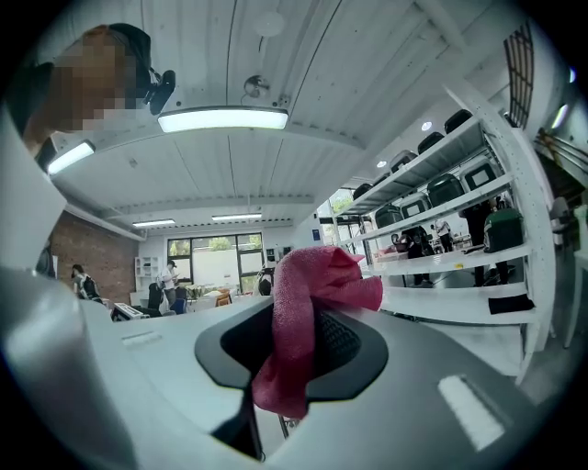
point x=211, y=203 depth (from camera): 2697 millimetres
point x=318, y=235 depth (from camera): 5526 millimetres
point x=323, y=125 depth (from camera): 1513 millimetres
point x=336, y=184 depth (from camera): 2591 millimetres
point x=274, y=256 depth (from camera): 4633 millimetres
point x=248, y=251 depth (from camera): 4873 millimetres
